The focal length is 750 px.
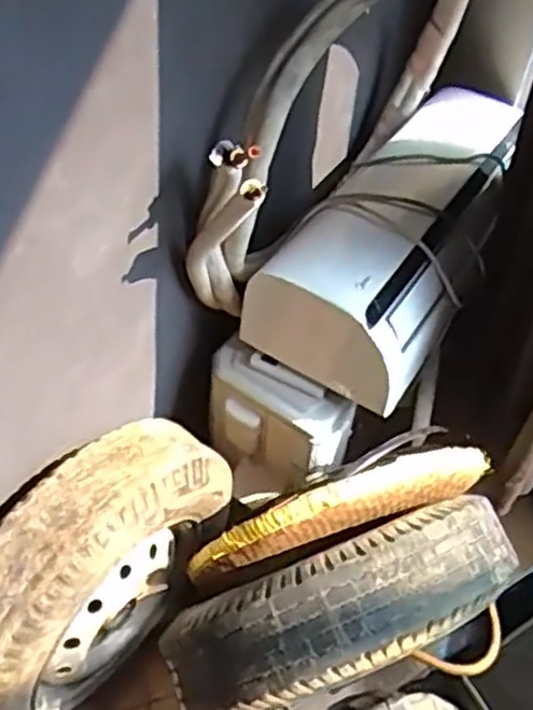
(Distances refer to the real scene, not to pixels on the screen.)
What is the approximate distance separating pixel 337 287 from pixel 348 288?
17 millimetres

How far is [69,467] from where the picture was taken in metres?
1.051

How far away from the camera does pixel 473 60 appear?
168.3 centimetres

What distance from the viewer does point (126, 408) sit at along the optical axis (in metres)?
1.275

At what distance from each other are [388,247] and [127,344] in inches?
18.30

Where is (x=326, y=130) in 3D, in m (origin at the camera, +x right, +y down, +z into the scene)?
(0.129, -0.481, 1.589)

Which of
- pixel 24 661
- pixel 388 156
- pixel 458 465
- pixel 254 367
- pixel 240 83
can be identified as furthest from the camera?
pixel 388 156

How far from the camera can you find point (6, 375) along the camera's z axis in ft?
3.135

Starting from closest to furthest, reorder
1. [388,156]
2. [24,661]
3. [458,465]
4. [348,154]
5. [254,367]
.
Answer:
[24,661]
[458,465]
[254,367]
[388,156]
[348,154]

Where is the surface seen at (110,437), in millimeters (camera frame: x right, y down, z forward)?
(-229, 121, 1099)

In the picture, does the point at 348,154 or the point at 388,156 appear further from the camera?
the point at 348,154

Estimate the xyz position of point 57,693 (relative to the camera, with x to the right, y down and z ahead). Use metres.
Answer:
(-0.337, 0.546, 1.221)

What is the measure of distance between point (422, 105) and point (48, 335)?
1046mm

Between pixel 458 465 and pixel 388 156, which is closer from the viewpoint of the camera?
pixel 458 465

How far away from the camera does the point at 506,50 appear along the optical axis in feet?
5.422

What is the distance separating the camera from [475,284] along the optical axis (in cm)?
144.5

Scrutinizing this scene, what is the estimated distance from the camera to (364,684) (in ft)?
4.316

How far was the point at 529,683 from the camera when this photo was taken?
1.252 meters

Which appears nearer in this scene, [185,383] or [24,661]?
[24,661]

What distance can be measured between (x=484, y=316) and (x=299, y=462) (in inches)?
17.30

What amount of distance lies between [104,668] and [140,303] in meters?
0.647

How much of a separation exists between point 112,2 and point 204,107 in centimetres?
27.2

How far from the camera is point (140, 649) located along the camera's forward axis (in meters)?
1.396
